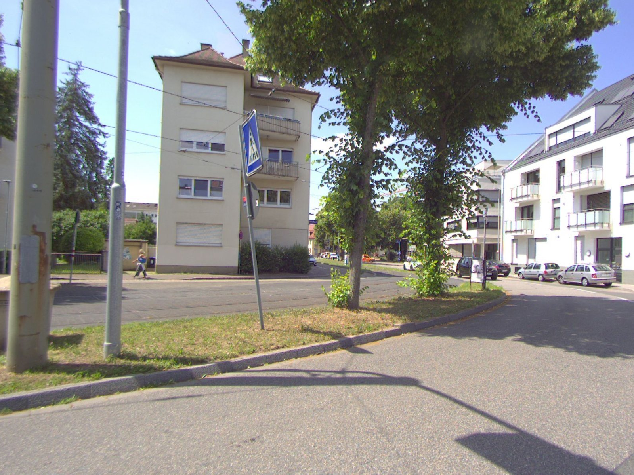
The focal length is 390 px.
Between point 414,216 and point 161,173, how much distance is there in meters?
19.1

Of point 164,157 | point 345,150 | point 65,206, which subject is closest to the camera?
point 345,150

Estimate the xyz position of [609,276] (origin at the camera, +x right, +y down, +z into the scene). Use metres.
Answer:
(18.48, 2.38, 24.30)

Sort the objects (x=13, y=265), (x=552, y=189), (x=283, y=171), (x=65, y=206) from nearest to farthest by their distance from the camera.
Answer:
(x=13, y=265) < (x=283, y=171) < (x=552, y=189) < (x=65, y=206)

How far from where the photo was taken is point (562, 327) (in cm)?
768

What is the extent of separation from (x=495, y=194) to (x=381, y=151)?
42.2 meters

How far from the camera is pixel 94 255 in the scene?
3185 centimetres

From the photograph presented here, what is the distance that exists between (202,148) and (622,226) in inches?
1130

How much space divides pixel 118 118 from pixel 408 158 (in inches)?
393

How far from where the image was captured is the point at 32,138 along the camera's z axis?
162 inches

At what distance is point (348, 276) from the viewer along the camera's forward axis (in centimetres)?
879

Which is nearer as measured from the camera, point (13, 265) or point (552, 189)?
point (13, 265)

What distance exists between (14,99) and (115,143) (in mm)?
989

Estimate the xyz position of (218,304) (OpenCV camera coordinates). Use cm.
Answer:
(-279, 183, 1113)

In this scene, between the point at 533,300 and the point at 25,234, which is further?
the point at 533,300

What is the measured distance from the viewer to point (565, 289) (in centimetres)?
1780

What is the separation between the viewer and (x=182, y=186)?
1147 inches

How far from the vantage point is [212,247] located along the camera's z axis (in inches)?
1029

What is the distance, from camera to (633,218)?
25164 millimetres

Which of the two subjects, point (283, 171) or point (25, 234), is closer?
point (25, 234)

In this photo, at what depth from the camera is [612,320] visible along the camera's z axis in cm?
846

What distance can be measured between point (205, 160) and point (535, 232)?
28.9 m

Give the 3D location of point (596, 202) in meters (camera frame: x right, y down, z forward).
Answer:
(21.04, -2.52, 28.98)
